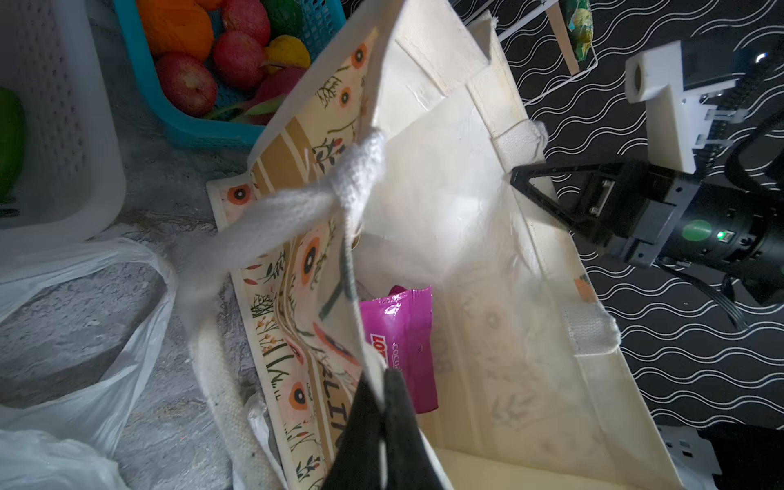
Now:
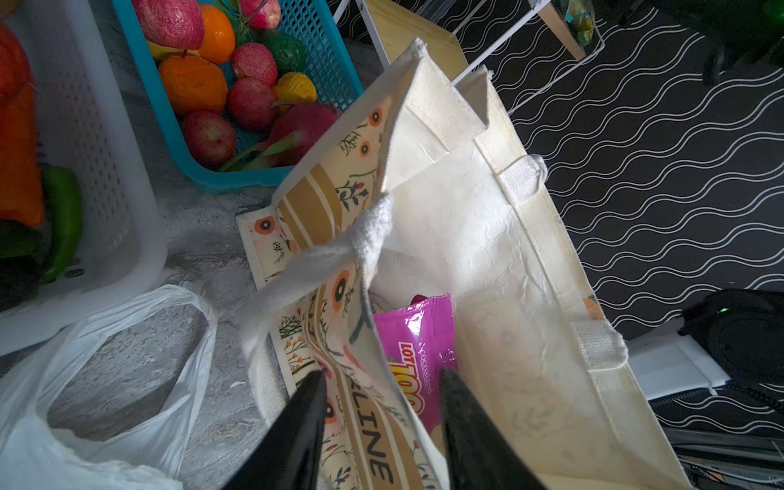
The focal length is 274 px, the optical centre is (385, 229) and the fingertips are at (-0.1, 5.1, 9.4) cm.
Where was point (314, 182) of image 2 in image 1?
[290, 141]
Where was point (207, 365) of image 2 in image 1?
[160, 335]
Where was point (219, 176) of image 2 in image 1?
[195, 122]
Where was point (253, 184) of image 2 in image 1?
[232, 139]
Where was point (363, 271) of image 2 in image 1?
[346, 225]
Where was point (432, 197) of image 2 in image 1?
[423, 165]
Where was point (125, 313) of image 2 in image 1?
[66, 262]
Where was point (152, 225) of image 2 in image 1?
[109, 161]
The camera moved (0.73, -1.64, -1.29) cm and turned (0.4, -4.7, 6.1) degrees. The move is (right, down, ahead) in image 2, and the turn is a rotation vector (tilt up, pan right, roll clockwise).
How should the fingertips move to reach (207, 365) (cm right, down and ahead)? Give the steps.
In image 1: (160, 335)
Lens distortion: small, but non-square pixels can throw off triangulation
Depth by eye ≈ 26.4 cm
Right of the camera ≈ -17.1 cm
Down from the camera ≈ 12.3 cm
Offset = (right, down, depth) - fingertips = (-17.1, 12.3, 26.4) - (-0.1, 5.1, 9.4) = (-17.0, 7.2, 17.0) cm
Between the fingers? no
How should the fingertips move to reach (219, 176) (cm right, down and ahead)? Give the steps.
In image 1: (195, 122)
Lens distortion: small, but non-square pixels can throw off triangulation
Depth by eye ≈ 23.7 cm
Right of the camera ≈ -14.3 cm
Down from the camera ≈ -4.3 cm
Offset = (right, down, depth) - fingertips = (-14.3, -4.3, 23.7) - (-0.1, 5.1, 9.4) = (-14.2, -9.4, 14.3) cm
Between the fingers? no
